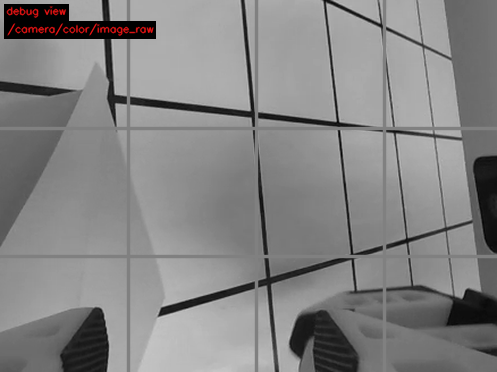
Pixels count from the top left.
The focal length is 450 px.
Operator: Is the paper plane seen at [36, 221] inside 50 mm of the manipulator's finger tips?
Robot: Nope.
